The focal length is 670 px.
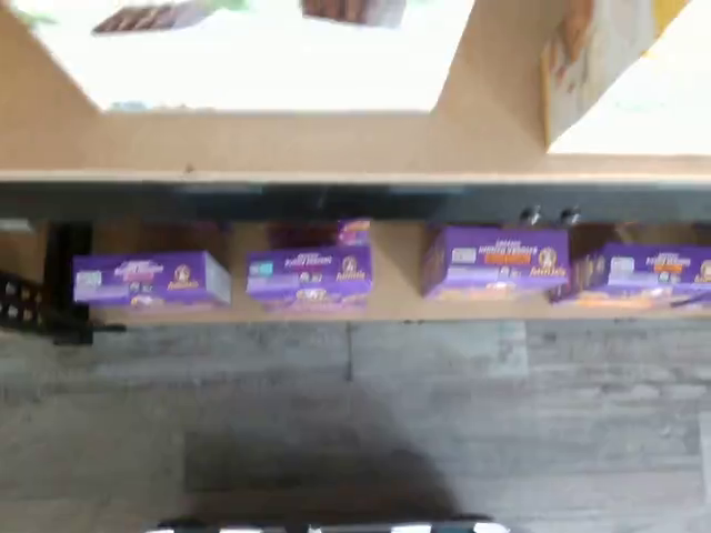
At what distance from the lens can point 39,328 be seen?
0.833 meters

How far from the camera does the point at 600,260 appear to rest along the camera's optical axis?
80.1 cm

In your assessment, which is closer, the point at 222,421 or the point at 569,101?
the point at 569,101

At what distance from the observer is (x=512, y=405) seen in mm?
1022

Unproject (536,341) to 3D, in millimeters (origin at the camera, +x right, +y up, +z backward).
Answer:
(265, -97, -1040)

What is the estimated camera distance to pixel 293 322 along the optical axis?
1030mm

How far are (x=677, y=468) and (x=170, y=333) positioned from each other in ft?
2.603

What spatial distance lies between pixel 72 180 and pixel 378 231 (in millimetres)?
705

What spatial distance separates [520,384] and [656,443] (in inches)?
8.70

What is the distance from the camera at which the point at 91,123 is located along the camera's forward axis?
291 millimetres

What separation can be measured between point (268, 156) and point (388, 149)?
52 mm

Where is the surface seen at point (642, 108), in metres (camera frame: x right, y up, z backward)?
(0.101, 0.062, -0.246)

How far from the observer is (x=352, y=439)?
1.007 m

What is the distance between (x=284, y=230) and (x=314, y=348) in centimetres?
21.1

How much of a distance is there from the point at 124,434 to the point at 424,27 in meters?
0.916

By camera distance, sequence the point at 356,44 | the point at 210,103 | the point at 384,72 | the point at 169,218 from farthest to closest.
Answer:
1. the point at 169,218
2. the point at 210,103
3. the point at 384,72
4. the point at 356,44

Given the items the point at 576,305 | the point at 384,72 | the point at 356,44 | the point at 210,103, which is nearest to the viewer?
the point at 356,44

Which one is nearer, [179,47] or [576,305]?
[179,47]

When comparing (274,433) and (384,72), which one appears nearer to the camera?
(384,72)

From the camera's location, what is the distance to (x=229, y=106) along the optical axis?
0.285m

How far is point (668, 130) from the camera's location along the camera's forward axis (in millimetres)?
270

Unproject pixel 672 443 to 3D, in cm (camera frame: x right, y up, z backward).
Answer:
(46.7, -25.0, -102.4)

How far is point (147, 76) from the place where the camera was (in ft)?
0.840
